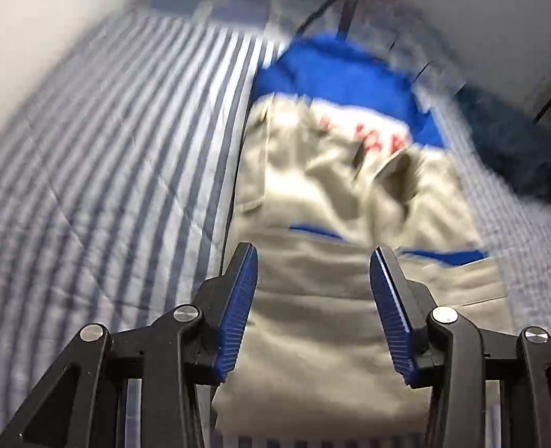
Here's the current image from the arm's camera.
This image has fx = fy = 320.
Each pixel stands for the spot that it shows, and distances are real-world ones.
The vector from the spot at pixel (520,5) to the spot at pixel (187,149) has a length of 2000 mm.
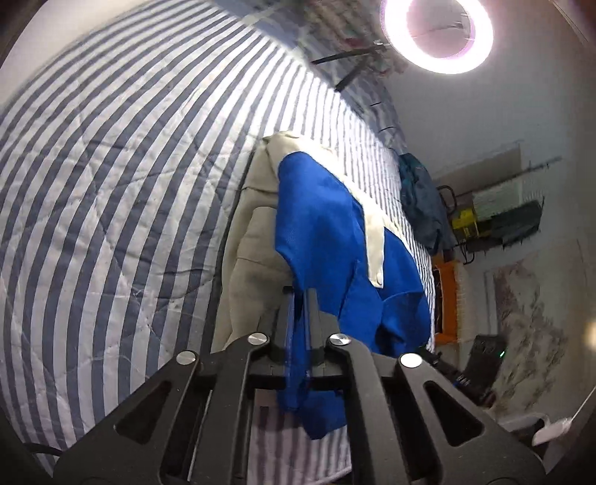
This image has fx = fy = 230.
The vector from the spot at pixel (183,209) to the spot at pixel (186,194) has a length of 13 mm.
